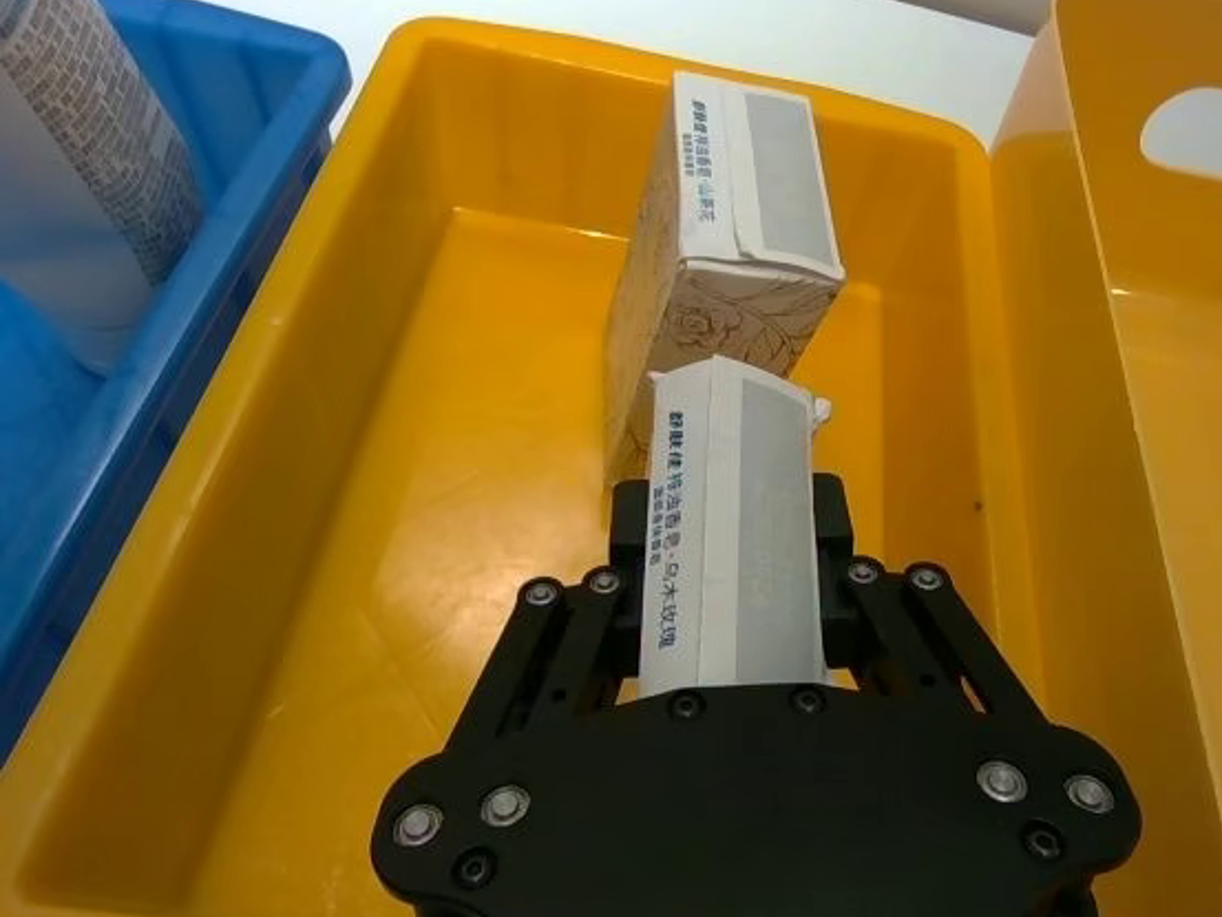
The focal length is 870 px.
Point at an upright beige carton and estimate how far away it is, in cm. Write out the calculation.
Location: (728, 502)
Opposite edges: (646, 526), (814, 526)
Size in pixels = 814 - 646 = 168 px
True size ~ 2.9 cm
Depth = focal length * true size / size in pixels = 870 * 2.9 / 168 = 15.0 cm
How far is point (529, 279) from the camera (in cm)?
29.0
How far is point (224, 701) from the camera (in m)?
0.186
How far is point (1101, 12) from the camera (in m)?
0.249
